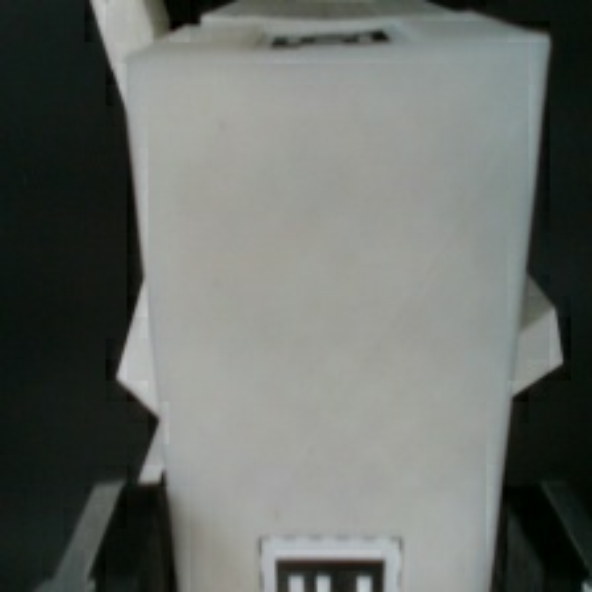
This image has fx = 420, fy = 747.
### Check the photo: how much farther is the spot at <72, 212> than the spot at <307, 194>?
0.170 m.

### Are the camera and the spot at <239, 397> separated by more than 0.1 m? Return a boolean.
False

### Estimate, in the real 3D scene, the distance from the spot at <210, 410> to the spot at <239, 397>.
0.005 m.

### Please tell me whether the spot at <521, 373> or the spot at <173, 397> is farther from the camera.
The spot at <521, 373>.

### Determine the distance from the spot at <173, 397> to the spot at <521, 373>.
0.212 m.

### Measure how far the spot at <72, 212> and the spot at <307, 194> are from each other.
0.213 m.

